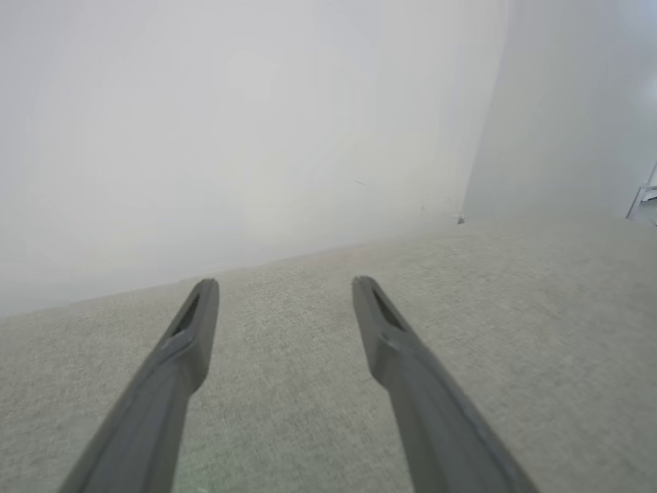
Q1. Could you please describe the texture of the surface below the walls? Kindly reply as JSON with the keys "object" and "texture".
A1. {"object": "surface below the walls", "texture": "finely speckled"}

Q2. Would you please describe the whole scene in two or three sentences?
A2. Two dark grey gripper fingers reach in from the bottom of the view over a mostly bare, greyish surface. Behind it are plain, pale walls that meet at a corner towards the right. Part of a light-coloured object is just visible at the right edge.

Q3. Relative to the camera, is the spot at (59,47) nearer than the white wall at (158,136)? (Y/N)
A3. Y

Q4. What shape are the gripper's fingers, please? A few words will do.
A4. Long and tapered, with rounded tips

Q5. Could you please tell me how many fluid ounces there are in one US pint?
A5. There are 16 US fluid ounces in one US pint.

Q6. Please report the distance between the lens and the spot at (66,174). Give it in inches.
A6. The depth is 13 inches.

